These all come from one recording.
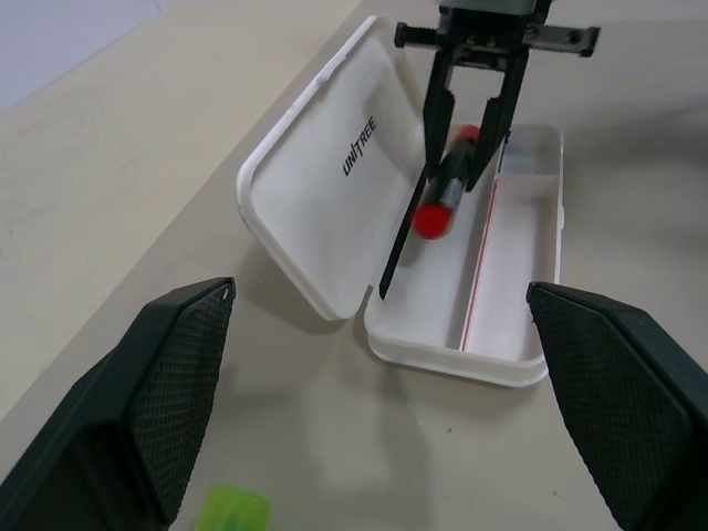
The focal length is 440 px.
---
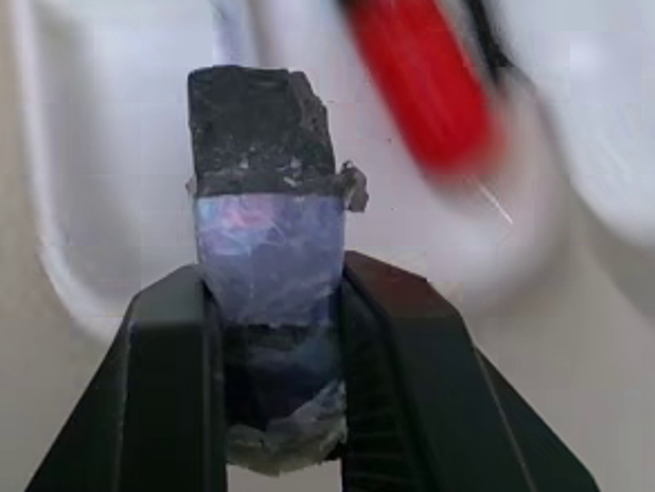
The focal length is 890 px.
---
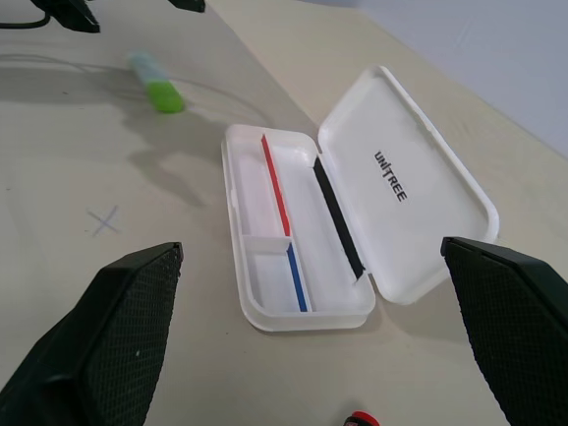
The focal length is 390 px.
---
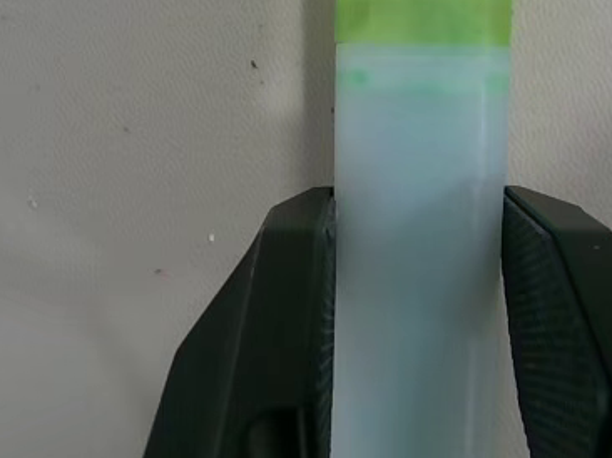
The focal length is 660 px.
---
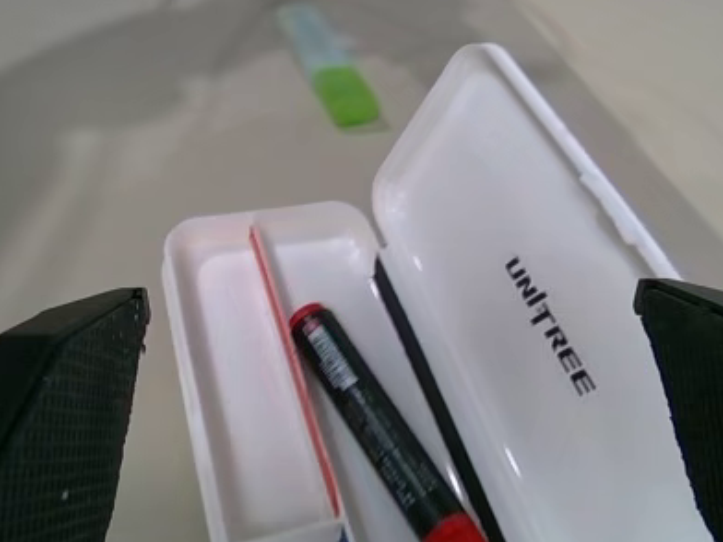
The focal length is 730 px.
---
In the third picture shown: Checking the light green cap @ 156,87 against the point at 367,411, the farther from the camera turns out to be the light green cap @ 156,87.
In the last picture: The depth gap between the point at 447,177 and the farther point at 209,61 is 112 millimetres.
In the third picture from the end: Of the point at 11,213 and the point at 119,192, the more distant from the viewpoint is the point at 119,192.
